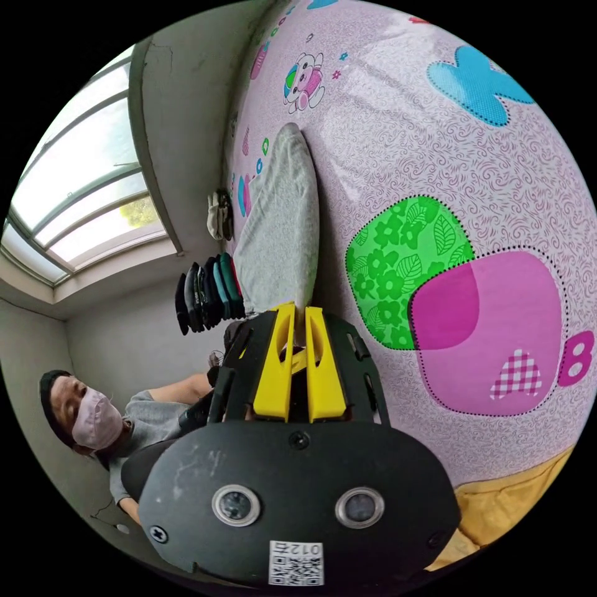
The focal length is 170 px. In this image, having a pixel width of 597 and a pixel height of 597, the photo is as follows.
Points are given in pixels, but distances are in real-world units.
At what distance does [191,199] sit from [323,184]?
50.06 inches

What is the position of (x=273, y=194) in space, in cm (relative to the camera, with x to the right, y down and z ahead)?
(-5.0, -20.6, 29.1)

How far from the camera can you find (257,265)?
1.653ft

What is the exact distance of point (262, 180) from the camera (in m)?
0.323

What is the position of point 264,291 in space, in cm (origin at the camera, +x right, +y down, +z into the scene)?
(-10.2, -3.5, 49.0)

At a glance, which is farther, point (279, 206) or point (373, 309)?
point (279, 206)

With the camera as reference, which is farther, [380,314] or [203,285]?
[203,285]

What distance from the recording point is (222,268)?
1118 mm

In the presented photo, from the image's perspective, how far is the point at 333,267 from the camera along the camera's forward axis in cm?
23.4

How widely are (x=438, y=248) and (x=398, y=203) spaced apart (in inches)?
2.06

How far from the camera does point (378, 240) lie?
157 millimetres

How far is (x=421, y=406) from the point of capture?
0.147 metres

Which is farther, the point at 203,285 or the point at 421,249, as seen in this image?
the point at 203,285

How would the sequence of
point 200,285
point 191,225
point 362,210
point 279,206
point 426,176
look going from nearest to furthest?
point 426,176
point 362,210
point 279,206
point 200,285
point 191,225

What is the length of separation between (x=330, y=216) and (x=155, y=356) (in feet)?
8.017

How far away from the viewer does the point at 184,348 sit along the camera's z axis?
182.1 cm

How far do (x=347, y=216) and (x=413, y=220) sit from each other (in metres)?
0.082

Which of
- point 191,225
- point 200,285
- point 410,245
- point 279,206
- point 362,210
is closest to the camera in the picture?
point 410,245

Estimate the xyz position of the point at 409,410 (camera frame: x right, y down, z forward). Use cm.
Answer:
(13.4, 13.0, 16.4)

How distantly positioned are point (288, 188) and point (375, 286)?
8.00 inches

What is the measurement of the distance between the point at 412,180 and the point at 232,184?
32.71 inches

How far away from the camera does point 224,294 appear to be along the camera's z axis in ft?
3.407

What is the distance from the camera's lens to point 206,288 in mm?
1009
